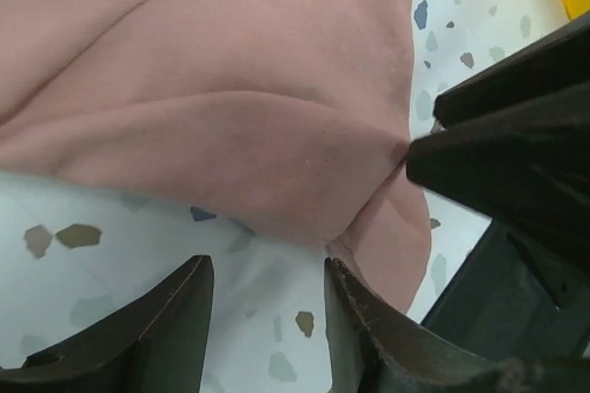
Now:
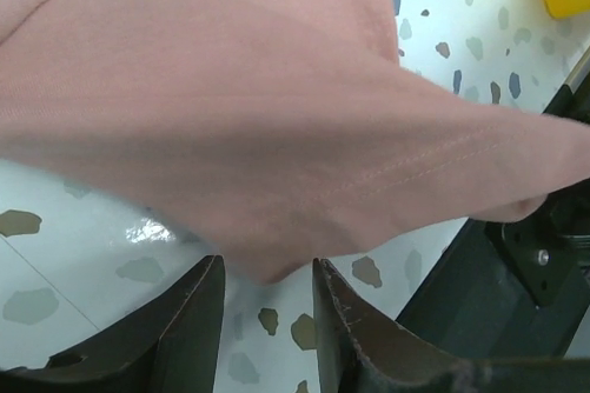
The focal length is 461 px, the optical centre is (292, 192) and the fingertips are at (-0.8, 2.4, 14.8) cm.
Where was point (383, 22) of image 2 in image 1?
[402, 43]
